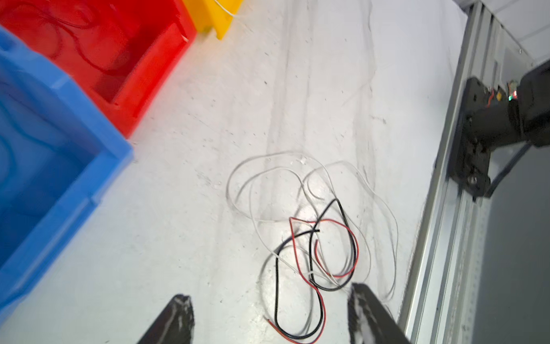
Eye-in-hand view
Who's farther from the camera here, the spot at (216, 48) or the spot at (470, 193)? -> Comparing the spot at (470, 193) and the spot at (216, 48), the more distant object is the spot at (470, 193).
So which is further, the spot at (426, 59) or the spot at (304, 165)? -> Between the spot at (426, 59) and the spot at (304, 165), the object deeper in the scene is the spot at (426, 59).
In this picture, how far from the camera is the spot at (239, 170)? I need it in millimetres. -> The z-distance from the camera to the spot at (239, 170) is 275 millimeters.
